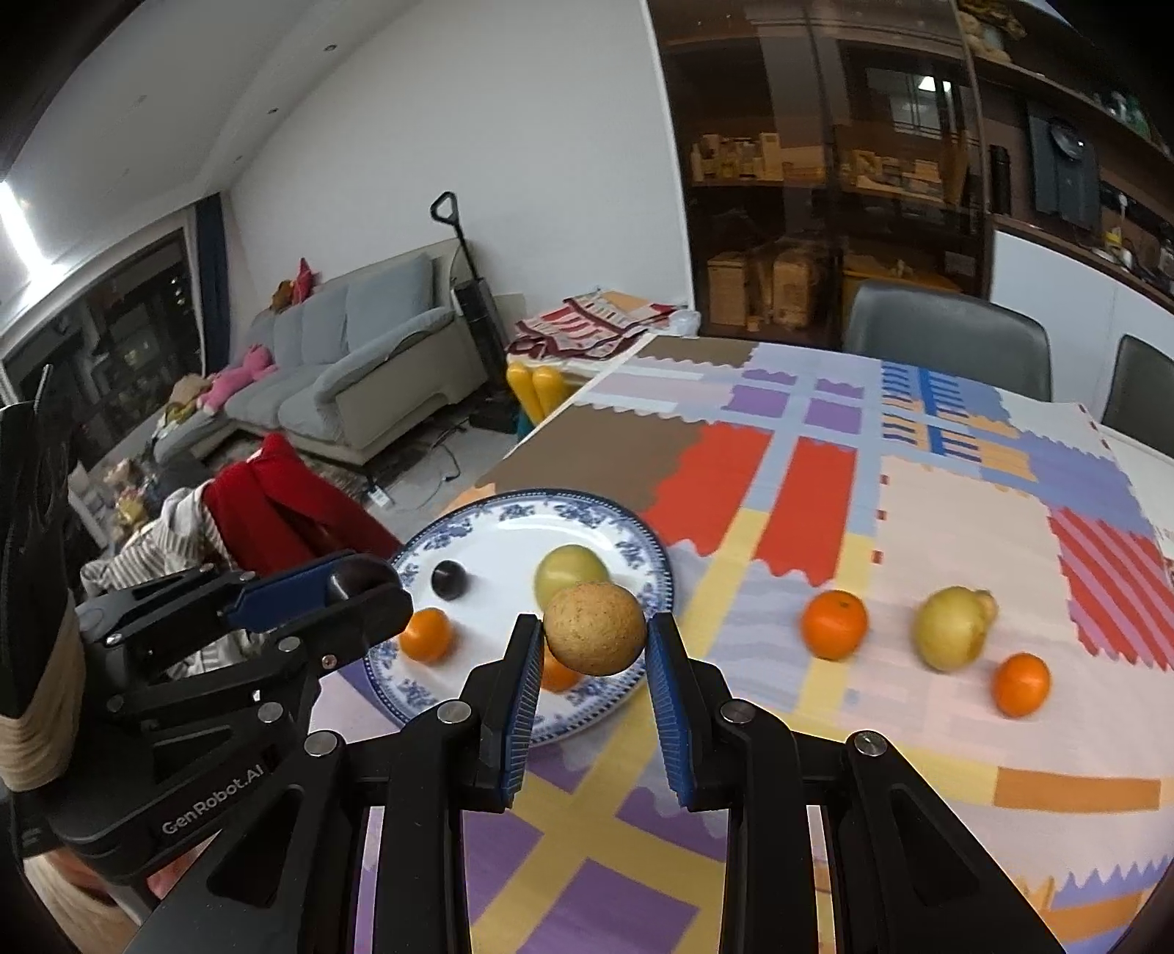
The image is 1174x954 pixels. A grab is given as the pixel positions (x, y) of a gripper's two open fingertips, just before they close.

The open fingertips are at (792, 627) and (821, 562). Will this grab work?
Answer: No

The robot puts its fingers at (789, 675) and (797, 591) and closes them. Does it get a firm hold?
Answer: No

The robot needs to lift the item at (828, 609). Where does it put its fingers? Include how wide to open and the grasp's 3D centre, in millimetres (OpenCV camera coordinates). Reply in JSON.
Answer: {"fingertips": [[784, 617], [875, 654]], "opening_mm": 62, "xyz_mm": [139, 77, 234]}

